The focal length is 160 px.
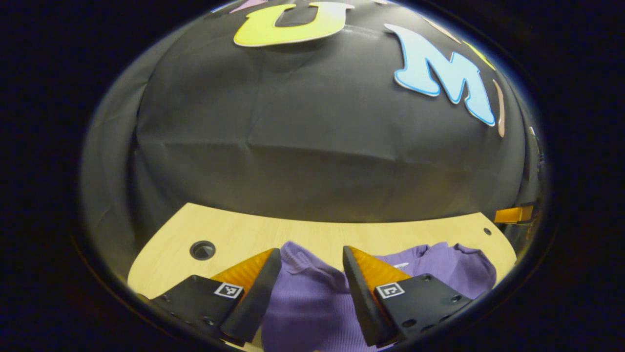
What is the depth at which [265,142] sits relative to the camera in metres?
0.300

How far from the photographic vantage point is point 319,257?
255 mm

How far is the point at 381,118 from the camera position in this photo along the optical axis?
267 mm

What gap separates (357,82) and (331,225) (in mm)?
361

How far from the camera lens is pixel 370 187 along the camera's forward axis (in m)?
0.327

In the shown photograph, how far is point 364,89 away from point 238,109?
0.877ft

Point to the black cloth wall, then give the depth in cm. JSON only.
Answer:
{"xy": [312, 146], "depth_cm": 29.9}

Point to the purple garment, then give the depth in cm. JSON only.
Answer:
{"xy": [312, 297], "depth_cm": 16.1}

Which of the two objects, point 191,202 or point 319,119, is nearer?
point 319,119

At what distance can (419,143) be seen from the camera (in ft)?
0.898

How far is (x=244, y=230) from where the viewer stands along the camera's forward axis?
0.291m

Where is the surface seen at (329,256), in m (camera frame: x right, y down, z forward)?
(0.033, 0.165, 0.260)

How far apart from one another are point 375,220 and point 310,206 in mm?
175

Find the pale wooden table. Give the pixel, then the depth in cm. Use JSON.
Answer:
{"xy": [312, 234], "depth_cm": 31.4}

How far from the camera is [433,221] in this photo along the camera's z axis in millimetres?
372

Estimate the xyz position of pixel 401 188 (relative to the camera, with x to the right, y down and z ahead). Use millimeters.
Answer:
(210, 25, 325)

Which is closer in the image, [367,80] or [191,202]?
[367,80]

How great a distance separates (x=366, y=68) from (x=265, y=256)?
393mm

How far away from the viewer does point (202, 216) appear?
0.298 m
